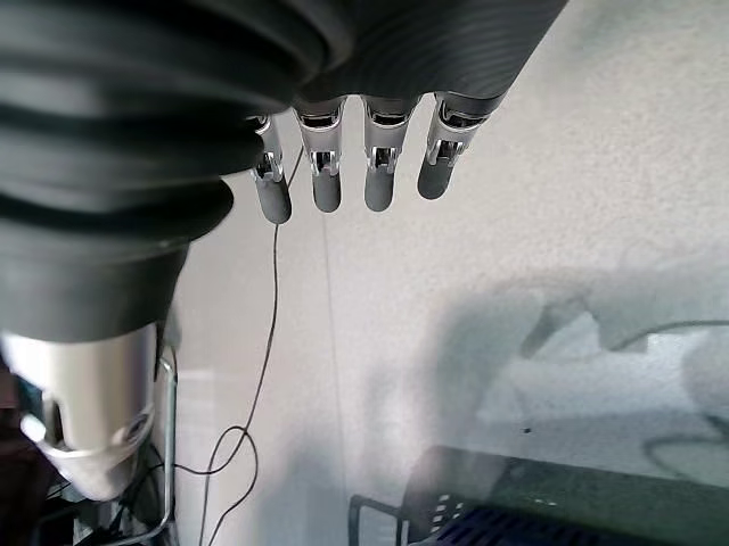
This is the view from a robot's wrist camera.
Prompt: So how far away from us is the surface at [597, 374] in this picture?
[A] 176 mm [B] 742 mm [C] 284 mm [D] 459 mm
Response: D

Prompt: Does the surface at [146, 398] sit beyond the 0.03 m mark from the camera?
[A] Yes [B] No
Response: A

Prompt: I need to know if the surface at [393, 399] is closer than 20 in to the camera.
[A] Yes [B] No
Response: B

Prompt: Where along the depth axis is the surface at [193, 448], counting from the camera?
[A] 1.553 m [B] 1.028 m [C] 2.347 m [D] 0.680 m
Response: B

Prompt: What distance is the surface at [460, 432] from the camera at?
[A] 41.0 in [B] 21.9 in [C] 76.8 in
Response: B

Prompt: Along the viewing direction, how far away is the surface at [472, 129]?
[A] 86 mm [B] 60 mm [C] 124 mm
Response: C

